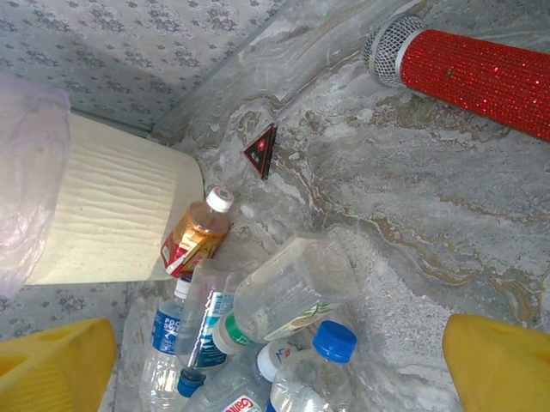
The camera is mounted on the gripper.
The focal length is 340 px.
[INFO] jaw tip to the red-label bottle @ x=197, y=239 distance (inches): 13.2
[INFO] jaw tip to the long red glitter bar @ x=481, y=73 distance (inches): 7.4
[INFO] jaw tip to the small red-and-black triangle @ x=260, y=151 distance (inches): 12.9
